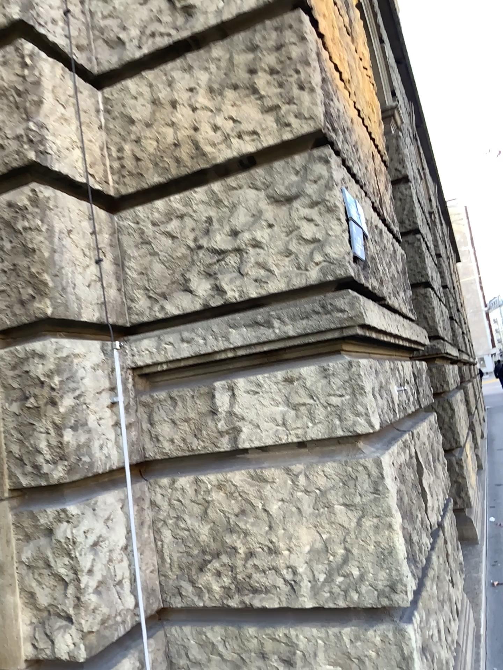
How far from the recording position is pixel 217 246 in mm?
1983

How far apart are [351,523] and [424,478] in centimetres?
78

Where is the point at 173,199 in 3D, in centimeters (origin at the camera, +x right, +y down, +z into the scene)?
(-29, -48, 207)

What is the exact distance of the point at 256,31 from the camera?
6.42 feet

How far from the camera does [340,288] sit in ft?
5.94

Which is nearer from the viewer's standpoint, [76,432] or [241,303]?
[76,432]

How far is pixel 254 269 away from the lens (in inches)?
75.7

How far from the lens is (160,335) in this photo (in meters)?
2.03

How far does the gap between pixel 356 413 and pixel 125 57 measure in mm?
1610

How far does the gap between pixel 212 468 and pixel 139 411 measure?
1.13 ft

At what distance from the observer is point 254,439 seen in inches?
73.6

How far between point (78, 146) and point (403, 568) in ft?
5.92

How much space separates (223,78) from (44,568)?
1.74 m

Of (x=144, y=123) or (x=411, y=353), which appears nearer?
(x=144, y=123)

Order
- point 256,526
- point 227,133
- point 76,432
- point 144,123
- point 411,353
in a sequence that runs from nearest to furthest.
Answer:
1. point 76,432
2. point 256,526
3. point 227,133
4. point 144,123
5. point 411,353

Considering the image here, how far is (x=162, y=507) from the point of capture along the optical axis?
1.98 m

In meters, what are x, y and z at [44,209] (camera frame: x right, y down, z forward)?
(-0.67, -0.39, 1.82)

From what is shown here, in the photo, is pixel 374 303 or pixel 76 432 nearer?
pixel 76 432

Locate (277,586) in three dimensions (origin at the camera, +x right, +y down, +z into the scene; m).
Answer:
(0.09, 0.84, 1.82)

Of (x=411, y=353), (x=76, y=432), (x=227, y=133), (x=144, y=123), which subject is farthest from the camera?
(x=411, y=353)

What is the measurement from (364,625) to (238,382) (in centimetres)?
86

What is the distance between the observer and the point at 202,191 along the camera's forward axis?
6.67 feet

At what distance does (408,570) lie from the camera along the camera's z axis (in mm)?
2074
